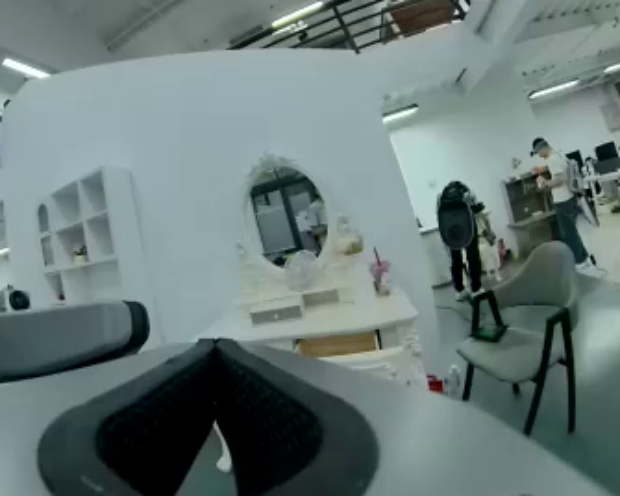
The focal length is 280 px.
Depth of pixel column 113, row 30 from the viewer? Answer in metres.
3.43
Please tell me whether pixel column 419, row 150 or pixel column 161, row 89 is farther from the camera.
pixel column 419, row 150
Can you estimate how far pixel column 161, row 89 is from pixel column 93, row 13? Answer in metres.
4.21
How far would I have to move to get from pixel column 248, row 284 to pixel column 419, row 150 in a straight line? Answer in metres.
3.50
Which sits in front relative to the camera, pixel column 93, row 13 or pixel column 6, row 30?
pixel column 6, row 30
